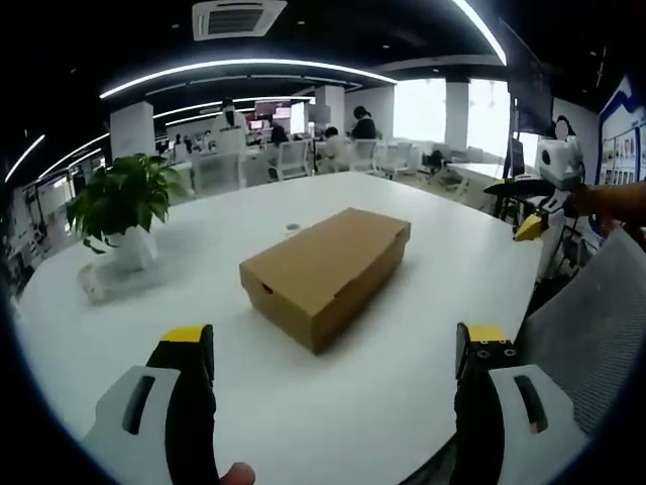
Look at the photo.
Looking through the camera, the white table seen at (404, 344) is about 11 in away.
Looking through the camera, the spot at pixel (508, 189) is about 11 in away.
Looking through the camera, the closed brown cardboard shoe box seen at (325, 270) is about 11 in away.
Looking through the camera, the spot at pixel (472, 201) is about 83 in away.
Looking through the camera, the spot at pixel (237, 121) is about 91 in away.
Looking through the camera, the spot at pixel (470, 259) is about 18 in away.
